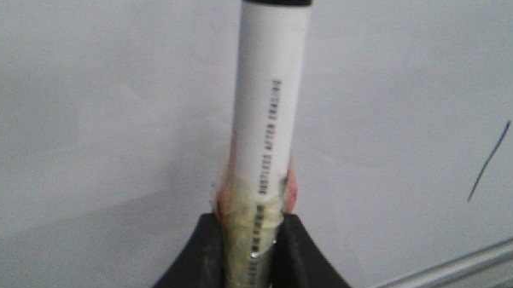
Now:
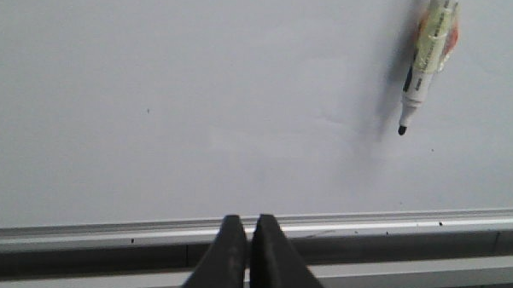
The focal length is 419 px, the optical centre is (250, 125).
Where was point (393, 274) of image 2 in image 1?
out of view
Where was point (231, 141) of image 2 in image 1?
out of view
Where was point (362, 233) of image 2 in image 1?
out of view
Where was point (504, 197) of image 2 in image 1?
[399, 274]
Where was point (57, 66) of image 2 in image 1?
out of view
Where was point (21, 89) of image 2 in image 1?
out of view
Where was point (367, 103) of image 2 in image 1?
hidden
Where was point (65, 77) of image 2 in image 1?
out of view
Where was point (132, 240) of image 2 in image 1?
out of view
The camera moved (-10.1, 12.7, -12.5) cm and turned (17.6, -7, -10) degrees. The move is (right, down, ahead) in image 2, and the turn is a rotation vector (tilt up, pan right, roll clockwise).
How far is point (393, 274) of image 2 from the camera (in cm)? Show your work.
Match in image 1: out of view, so can't triangulate
Depth ≈ 34.8 cm
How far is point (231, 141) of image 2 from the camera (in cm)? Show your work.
Match in image 1: out of view, so can't triangulate
Depth ≈ 28.6 cm
